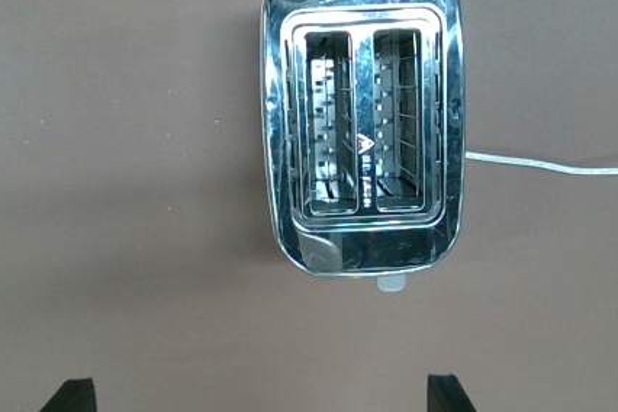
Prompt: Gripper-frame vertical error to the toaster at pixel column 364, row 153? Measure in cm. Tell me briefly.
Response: Just 5.0 cm up.

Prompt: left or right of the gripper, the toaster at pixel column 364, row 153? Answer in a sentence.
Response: For the toaster at pixel column 364, row 153, it's right.

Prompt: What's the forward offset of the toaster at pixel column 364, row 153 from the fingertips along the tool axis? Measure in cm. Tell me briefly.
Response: Estimated 28.1 cm.

